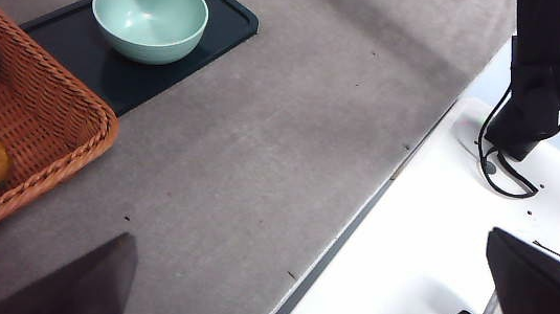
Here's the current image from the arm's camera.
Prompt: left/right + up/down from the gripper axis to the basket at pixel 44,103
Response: 25.8 centimeters to the left, 6.5 centimeters down

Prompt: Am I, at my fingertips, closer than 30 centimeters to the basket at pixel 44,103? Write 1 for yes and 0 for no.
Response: 0

